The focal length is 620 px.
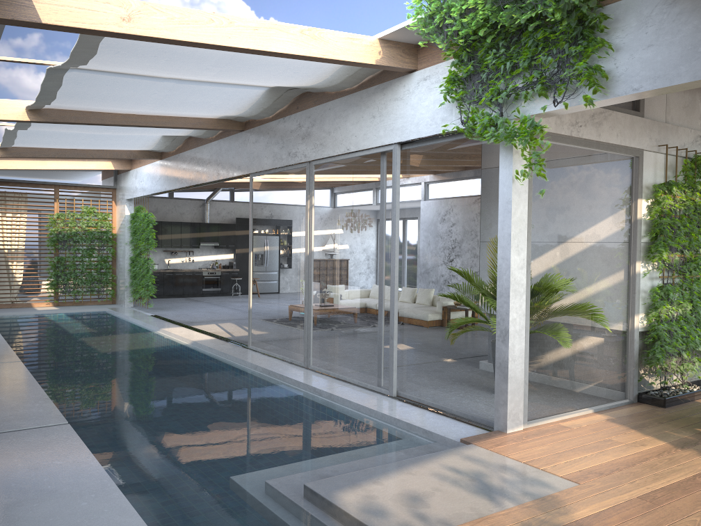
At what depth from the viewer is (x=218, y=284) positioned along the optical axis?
19268 mm

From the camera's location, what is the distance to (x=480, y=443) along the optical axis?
5.05 metres

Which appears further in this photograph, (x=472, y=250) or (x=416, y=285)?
(x=416, y=285)

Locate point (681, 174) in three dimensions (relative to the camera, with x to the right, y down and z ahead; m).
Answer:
(3.54, -0.94, 6.60)

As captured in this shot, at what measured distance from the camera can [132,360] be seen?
29.1ft

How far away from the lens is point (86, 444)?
517 cm

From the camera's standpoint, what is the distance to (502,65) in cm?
511

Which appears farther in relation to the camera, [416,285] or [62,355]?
[62,355]

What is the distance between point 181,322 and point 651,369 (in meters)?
9.20

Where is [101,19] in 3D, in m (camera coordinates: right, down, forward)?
(-1.86, -1.81, 4.59)

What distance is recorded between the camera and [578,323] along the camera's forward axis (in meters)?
5.95

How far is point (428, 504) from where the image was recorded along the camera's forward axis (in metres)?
3.85

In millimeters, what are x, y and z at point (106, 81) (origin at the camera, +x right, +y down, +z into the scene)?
(-2796, -2078, 7076)

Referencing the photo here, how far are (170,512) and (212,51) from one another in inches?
160

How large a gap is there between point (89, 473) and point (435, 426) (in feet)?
9.56

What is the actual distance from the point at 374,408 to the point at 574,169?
3.03 meters

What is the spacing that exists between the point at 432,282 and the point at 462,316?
1.72 feet

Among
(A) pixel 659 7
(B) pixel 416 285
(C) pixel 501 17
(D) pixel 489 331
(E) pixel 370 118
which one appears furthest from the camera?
(E) pixel 370 118

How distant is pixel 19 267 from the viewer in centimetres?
1574

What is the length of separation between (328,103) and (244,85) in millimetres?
1090

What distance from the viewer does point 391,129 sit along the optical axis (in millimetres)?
6656

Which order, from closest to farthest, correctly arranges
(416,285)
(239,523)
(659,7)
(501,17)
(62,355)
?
(239,523)
(659,7)
(501,17)
(416,285)
(62,355)
